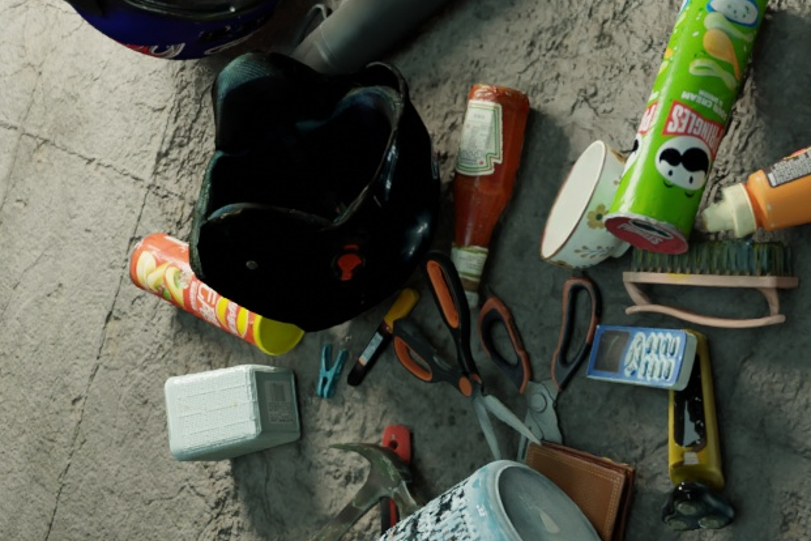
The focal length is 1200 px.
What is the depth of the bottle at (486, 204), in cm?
112.4
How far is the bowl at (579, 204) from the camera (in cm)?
104.4
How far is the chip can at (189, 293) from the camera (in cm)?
128.9
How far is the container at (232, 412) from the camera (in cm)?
125.4
